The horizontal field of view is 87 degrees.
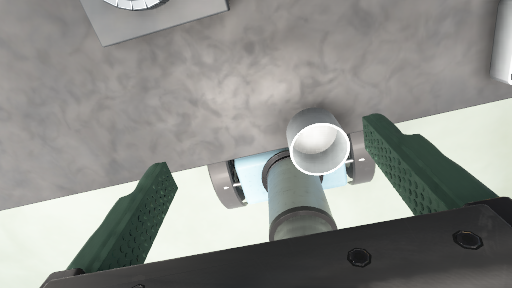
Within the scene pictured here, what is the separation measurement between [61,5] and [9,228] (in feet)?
5.856

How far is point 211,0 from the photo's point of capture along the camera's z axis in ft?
0.857

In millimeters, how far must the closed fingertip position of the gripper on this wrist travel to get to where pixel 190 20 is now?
188

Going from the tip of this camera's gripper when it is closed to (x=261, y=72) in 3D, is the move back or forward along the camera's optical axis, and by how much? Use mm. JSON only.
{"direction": "forward", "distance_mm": 159}

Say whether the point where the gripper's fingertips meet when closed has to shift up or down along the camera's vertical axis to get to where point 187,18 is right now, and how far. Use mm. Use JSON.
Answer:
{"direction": "up", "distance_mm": 132}

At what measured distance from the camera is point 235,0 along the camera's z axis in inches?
10.96

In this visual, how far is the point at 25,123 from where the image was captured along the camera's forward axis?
13.60 inches

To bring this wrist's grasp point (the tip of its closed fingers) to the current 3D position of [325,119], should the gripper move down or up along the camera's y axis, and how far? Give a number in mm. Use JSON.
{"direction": "up", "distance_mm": 33}

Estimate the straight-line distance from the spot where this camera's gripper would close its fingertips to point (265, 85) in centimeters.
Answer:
18.2

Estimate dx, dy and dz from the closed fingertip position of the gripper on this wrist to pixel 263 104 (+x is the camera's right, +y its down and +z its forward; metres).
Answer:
(0.005, -0.054, 0.176)

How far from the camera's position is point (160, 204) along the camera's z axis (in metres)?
0.139

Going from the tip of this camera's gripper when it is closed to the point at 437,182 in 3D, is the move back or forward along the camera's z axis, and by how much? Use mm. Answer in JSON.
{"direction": "back", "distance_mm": 67}

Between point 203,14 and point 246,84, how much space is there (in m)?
0.088

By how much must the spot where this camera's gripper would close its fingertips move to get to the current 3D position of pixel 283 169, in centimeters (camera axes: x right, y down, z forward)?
(7.5, 6.7, 61.7)

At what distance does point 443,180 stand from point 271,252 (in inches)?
2.41

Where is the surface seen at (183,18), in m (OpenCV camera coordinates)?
(-0.073, -0.126, 0.269)

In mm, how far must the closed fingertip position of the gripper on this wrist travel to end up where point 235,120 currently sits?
192

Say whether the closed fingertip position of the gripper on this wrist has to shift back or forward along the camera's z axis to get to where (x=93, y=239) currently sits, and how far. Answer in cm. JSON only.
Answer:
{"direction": "back", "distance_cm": 4.7}

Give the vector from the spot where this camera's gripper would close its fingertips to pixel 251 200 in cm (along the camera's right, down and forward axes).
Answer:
(-1.9, 18.5, 75.8)

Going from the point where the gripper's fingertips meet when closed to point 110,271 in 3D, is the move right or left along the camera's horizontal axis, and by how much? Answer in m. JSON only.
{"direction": "left", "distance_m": 0.042}
